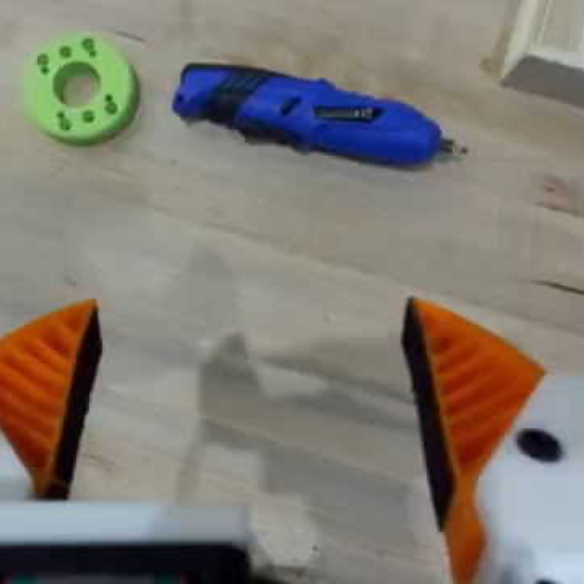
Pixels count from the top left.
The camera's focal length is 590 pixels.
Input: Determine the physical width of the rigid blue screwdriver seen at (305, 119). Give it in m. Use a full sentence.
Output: The rigid blue screwdriver seen at (305, 119) is roughly 0.051 metres across.
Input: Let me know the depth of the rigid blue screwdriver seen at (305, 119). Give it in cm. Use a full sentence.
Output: Along the camera's viewing axis, the rigid blue screwdriver seen at (305, 119) is 44.0 centimetres out.
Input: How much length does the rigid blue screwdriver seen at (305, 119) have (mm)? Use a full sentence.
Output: End to end, the rigid blue screwdriver seen at (305, 119) spans about 221 millimetres.
